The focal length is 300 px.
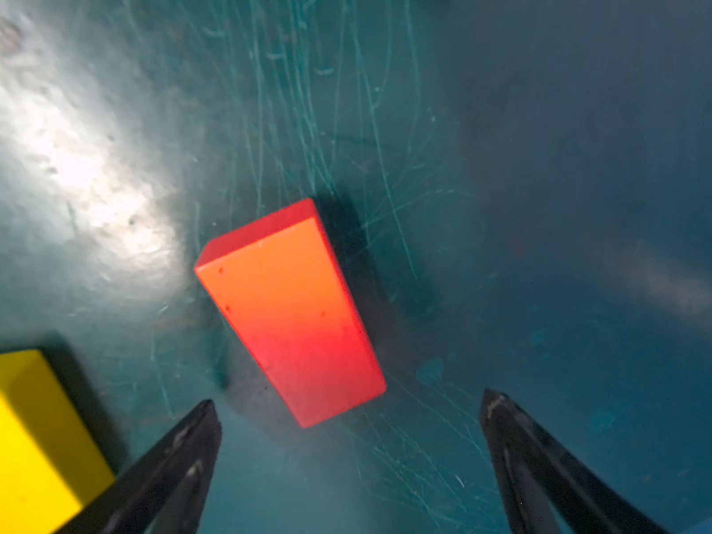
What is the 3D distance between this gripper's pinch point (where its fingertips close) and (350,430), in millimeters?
32

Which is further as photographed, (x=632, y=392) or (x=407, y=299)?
(x=632, y=392)

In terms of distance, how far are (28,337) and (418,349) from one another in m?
0.119

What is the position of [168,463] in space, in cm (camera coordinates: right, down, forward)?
(-4.6, 4.5, 7.3)

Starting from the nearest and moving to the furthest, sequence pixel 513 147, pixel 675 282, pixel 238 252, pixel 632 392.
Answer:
pixel 238 252
pixel 513 147
pixel 675 282
pixel 632 392

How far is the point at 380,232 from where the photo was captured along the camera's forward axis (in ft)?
0.298

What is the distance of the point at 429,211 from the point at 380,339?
0.045 meters

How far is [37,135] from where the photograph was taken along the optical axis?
6.1cm

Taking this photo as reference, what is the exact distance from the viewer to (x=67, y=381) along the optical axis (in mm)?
87

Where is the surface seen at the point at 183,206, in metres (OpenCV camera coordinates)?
(-0.044, -0.015, 0.075)

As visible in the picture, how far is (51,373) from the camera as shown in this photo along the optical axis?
0.269ft

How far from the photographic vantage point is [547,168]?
0.095m

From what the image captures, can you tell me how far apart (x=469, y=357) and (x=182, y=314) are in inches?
4.16

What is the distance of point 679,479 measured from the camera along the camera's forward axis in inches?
8.99

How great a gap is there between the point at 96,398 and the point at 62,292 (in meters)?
0.036

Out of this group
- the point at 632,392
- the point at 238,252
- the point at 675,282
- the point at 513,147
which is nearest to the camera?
the point at 238,252

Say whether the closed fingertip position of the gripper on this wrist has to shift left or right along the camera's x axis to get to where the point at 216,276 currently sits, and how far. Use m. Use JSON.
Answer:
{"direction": "left", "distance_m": 0.034}

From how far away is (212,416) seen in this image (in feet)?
0.314

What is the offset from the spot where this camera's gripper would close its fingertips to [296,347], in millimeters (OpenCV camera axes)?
(-18, -28, -13)

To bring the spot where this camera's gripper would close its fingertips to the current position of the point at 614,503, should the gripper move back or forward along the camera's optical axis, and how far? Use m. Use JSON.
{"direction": "back", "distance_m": 0.032}

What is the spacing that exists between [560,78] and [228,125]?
90 millimetres

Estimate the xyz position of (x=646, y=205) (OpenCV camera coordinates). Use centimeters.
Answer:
(10.5, -2.1, 11.2)

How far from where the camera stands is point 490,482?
170 mm

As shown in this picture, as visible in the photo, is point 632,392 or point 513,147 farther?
point 632,392

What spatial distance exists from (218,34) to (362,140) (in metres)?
0.038

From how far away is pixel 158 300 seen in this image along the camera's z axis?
8.3 cm

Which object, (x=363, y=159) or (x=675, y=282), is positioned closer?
(x=363, y=159)
